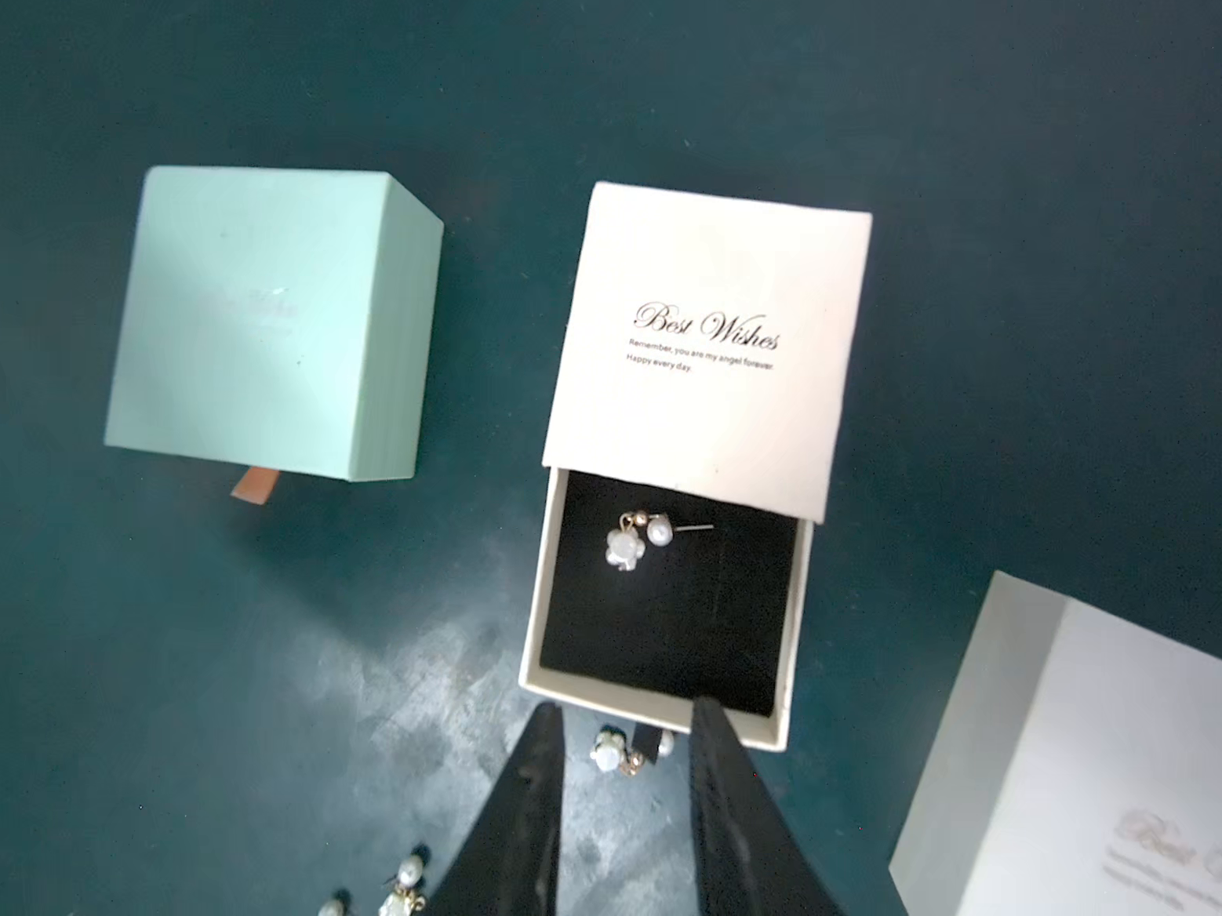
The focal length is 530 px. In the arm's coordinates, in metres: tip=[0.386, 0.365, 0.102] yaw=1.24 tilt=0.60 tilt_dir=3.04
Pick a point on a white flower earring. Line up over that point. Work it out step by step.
White flower earring: pixel (623, 545)
Going straight down, the gripper lands at: (643, 641)
Error right in the picture ≈ -0.006 m
Error up in the picture ≈ 0.029 m
Picture right, in the arm's axes = (cos(yaw), sin(yaw)) = (cos(1.24), sin(1.24)) = (0.325, 0.946)
Picture up, in the arm's axes = (-sin(yaw), cos(yaw)) = (-0.946, 0.325)
Move = error right × picture right + error up × picture up = -0.006 × (0.325, 0.946) + 0.029 × (-0.946, 0.325) = (-0.029, 0.004) m
Target = tip + move = (0.386, 0.365) + (-0.029, 0.004) = (0.357, 0.369) m
Length of the move = √((-0.029)² + 0.004²) = 0.029 m
Lined up to begin with (within 0.02 m)? 0.029 ≥ 0.02, so no
